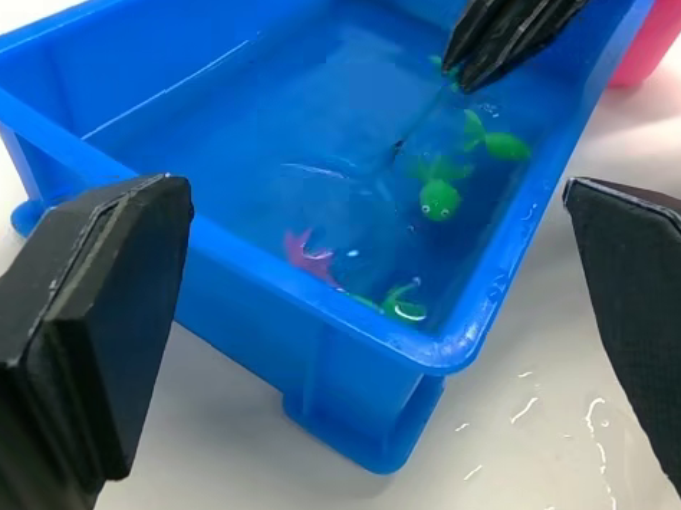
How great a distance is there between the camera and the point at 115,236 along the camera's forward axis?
68mm

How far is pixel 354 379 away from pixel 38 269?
11.8 centimetres

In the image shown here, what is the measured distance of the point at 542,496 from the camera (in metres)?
0.192

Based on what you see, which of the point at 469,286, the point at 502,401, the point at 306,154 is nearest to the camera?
the point at 469,286

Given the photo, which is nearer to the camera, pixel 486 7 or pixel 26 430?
pixel 26 430

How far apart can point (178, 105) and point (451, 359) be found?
0.656 feet

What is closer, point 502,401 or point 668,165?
point 502,401

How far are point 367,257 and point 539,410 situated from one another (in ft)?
0.289

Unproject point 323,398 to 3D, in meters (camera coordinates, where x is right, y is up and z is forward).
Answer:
(-0.006, -0.047, 0.186)

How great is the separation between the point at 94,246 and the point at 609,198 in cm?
7.3

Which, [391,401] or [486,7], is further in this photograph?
[486,7]

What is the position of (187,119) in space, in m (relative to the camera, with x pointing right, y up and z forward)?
(-0.075, 0.066, 0.273)

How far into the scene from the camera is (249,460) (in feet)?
0.610

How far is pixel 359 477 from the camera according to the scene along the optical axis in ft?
0.618

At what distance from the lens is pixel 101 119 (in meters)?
0.246

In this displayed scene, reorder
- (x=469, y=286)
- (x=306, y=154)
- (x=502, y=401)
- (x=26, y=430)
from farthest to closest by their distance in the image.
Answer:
(x=306, y=154)
(x=502, y=401)
(x=469, y=286)
(x=26, y=430)

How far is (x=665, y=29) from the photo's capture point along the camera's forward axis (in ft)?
1.144

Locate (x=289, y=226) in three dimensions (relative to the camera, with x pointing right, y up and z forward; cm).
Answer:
(-2.2, 1.2, 24.1)

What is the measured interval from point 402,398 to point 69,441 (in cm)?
11.3

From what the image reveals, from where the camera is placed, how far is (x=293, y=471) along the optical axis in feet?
0.610

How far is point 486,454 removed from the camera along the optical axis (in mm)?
199

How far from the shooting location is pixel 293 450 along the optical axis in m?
0.191

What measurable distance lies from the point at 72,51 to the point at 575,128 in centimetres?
19.4
